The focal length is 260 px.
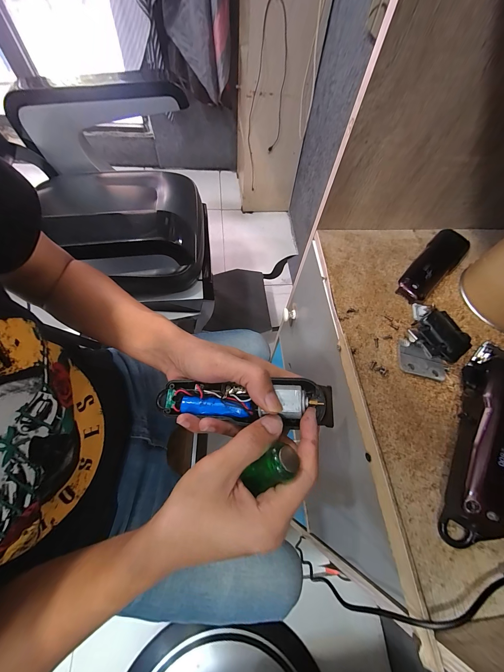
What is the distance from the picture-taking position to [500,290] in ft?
0.90

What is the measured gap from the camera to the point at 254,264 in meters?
1.48

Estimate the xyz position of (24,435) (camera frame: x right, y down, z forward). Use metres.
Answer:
(-0.225, 0.098, 0.261)

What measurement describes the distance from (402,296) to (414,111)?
0.564 ft

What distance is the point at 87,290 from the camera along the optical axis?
34.4 cm

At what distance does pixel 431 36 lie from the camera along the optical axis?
0.19m

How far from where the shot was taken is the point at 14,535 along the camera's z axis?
0.842 feet

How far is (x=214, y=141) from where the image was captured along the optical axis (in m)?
1.63

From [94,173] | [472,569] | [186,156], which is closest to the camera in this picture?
[472,569]

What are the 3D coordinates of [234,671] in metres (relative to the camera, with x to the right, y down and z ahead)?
(-0.048, 0.912, 0.717)

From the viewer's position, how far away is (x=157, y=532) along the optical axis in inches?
7.52

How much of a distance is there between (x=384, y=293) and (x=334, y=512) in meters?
0.28

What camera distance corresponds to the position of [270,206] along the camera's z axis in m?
1.63

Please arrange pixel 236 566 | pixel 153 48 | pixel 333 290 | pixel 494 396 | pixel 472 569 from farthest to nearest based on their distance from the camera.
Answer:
1. pixel 153 48
2. pixel 236 566
3. pixel 333 290
4. pixel 494 396
5. pixel 472 569

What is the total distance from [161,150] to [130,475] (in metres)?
1.96

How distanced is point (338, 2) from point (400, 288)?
1235 millimetres

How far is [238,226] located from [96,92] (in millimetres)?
963

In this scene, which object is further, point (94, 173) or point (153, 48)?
point (153, 48)

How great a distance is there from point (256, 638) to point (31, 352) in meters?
1.04

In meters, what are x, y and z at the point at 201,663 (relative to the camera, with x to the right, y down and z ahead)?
(-0.140, 0.903, 0.728)

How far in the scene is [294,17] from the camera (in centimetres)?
91.2

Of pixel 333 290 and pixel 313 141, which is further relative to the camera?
pixel 313 141

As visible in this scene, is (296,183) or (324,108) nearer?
(324,108)
